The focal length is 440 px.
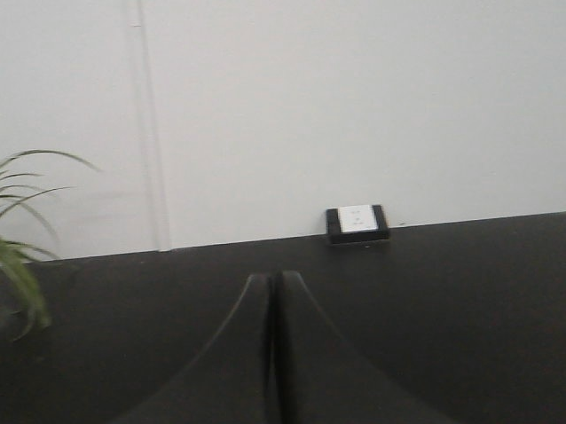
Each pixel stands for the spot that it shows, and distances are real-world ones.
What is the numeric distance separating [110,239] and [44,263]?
156mm

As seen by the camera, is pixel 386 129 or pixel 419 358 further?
pixel 386 129

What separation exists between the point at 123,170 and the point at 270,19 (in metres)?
0.511

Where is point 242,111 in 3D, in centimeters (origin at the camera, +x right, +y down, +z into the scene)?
(-9.9, -24.8, 106.2)

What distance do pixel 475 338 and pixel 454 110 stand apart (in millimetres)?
644

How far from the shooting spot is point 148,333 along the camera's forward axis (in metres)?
0.693

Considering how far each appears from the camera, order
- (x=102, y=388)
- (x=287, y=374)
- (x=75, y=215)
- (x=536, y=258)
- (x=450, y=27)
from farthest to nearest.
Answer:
(x=75, y=215) > (x=450, y=27) > (x=536, y=258) > (x=102, y=388) > (x=287, y=374)

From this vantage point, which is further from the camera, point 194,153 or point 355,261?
point 194,153

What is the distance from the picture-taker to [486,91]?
1072 mm

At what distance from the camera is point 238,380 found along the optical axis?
0.230 feet

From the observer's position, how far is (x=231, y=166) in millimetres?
1103

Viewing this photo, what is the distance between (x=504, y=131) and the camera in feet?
3.635

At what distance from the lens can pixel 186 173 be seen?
1.100 meters

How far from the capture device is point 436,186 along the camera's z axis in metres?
1.145

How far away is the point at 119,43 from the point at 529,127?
1.017 meters

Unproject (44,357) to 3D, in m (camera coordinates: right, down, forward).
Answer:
(-0.347, 0.213, 0.645)

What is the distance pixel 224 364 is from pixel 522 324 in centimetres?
68.7

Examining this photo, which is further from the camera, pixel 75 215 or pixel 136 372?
pixel 75 215

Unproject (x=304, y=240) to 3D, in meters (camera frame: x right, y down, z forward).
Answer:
(0.054, 0.071, 1.091)

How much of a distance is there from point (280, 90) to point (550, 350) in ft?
2.463

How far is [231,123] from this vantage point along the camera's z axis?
1.070m

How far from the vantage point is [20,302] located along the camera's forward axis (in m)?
0.836

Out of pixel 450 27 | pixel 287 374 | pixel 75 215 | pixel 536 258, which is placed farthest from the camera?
pixel 75 215
